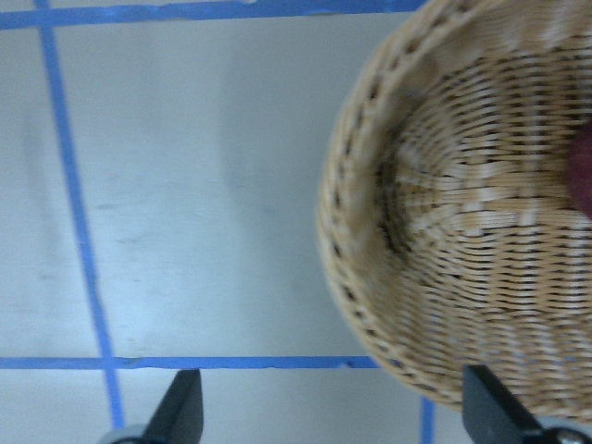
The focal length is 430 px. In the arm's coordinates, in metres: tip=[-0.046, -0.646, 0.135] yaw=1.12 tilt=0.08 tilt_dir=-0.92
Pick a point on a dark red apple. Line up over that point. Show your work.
Dark red apple: at (578, 148)
Going straight down, the gripper lands at: (322, 270)
Gap right in the picture ≈ 0.145 m
Gap up in the picture ≈ 0.078 m
Picture right, in the arm's axes = (cos(yaw), sin(yaw)) = (cos(1.12), sin(1.12)) = (0.436, 0.900)
Picture up, in the arm's axes = (-sin(yaw), cos(yaw)) = (-0.900, 0.436)
Move = gap right × picture right + gap up × picture up = 0.145 × (0.436, 0.900) + 0.078 × (-0.900, 0.436) = (-0.007, 0.165) m
New position = tip + move = (-0.046, -0.646) + (-0.007, 0.165) = (-0.053, -0.481) m
Length of the move = √((-0.007)² + 0.165²) = 0.165 m
Lined up before moving (within 0.02 m)? 0.165 ≥ 0.02, so no
